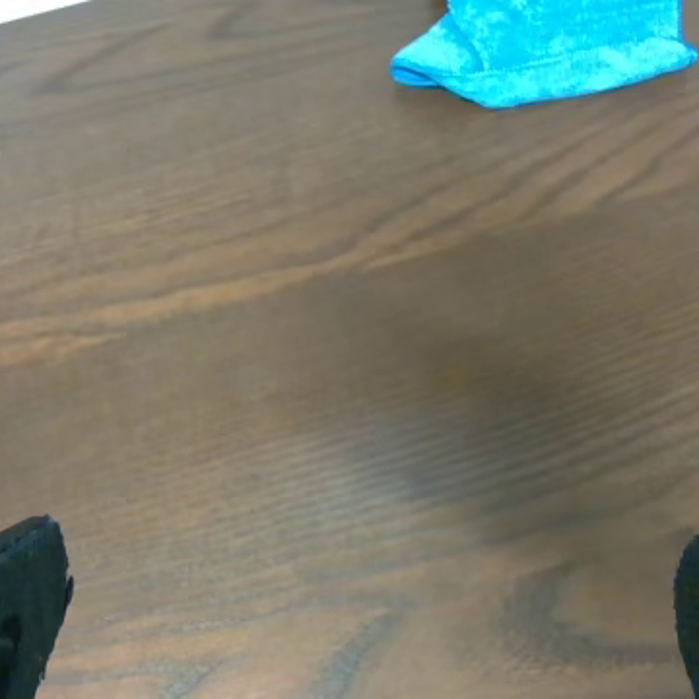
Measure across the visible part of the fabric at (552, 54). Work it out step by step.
Physical size ≈ 19.1 cm
Edge pixels: (397, 54), (696, 54)
Size in pixels = 696 − 397 = 299 px
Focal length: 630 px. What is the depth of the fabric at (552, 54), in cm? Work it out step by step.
Depth = focal length × physical size / size in pixels = 630 × 19.1 / 299 = 40.2 cm
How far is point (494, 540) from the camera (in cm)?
28.2
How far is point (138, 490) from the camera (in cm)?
31.2
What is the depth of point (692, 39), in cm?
42.7
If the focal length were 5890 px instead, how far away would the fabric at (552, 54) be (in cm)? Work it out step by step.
Depth = focal length × physical size / size in pixels = 5890 × 19.1 / 299 = 376.3 cm
